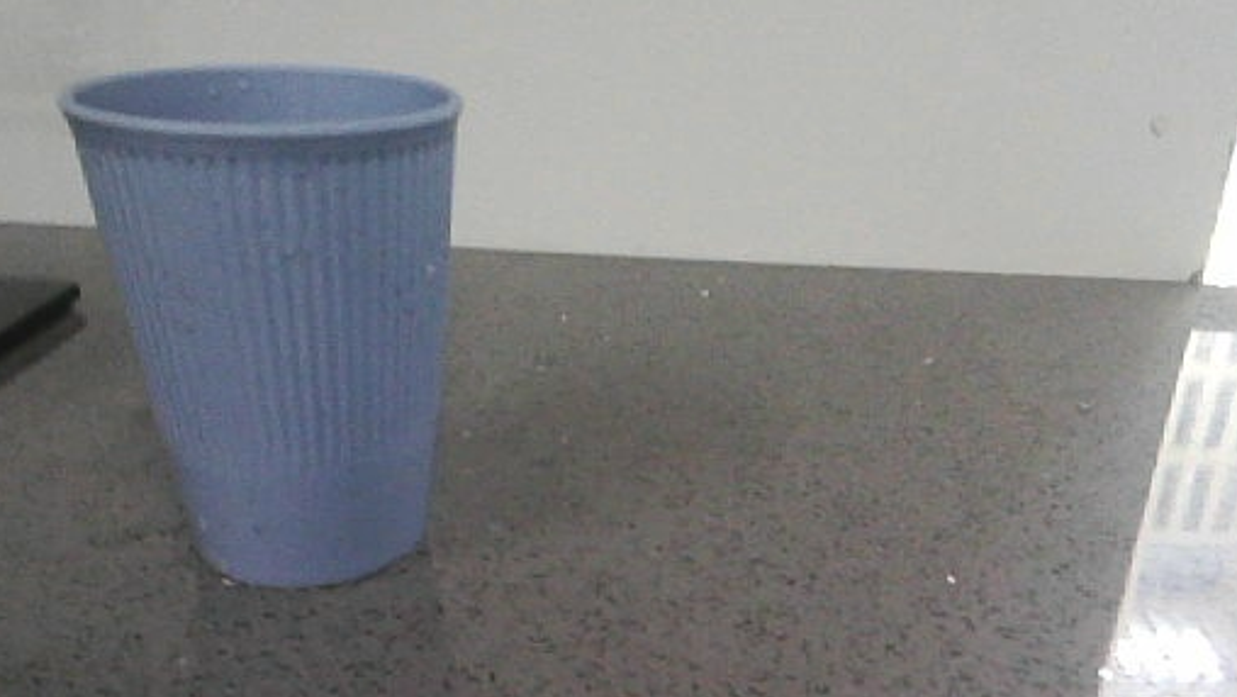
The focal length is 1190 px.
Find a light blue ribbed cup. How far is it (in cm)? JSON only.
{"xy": [281, 318], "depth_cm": 24.3}
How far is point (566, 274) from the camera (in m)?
0.52
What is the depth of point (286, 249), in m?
0.24
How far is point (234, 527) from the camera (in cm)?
27.4
